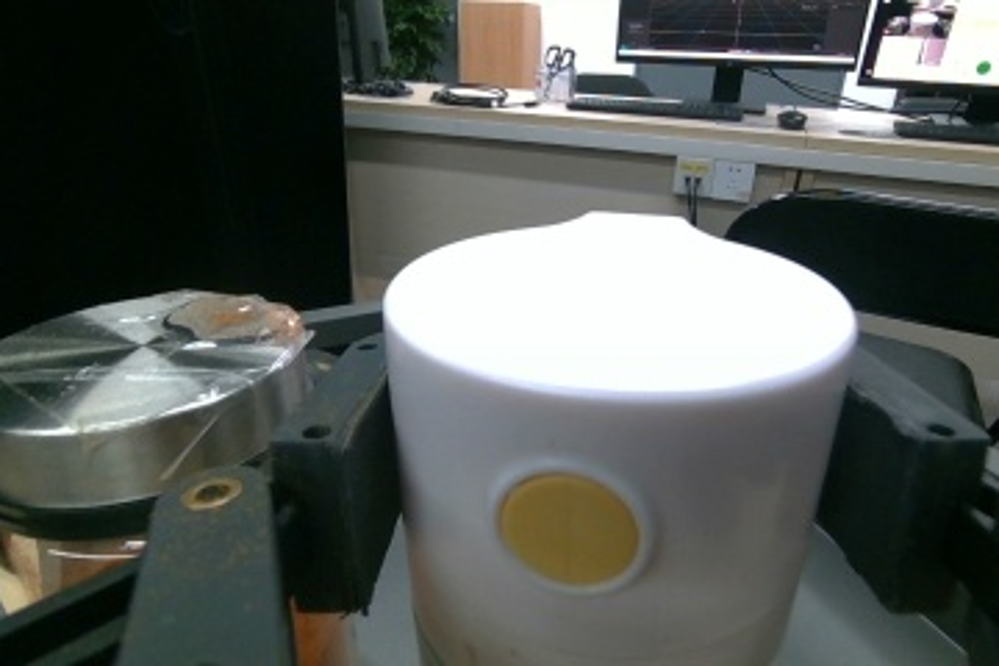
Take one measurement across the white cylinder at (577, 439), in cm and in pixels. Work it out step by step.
Physical span ≈ 5.2 cm
Edges: (400, 439), (831, 439)
Apparent span = 831 - 400 = 431 px
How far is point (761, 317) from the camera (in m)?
0.072
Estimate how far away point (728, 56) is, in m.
1.585
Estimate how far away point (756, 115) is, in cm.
152.3
